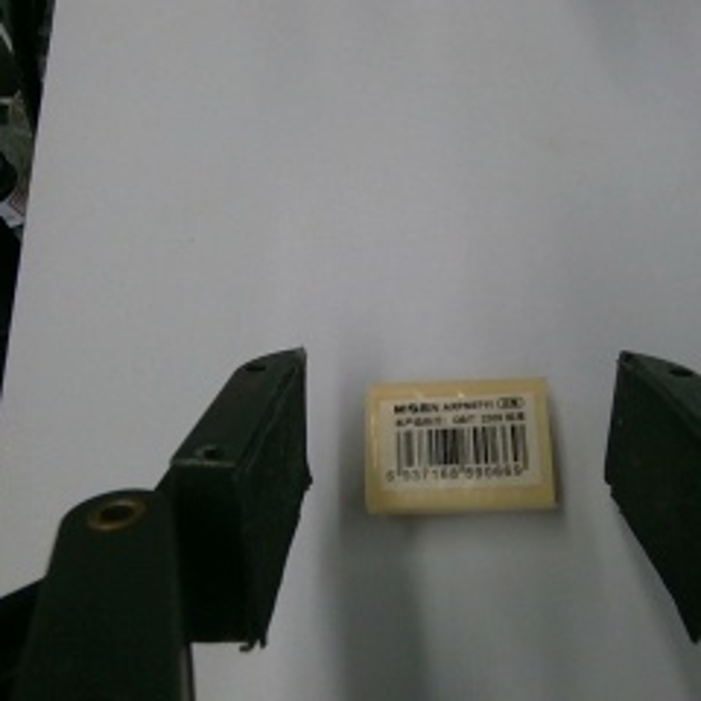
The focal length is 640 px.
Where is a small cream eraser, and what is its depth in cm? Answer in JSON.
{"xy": [460, 433], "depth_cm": 11.1}
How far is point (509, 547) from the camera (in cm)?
11.7
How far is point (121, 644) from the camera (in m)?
0.050
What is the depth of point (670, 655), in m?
0.108
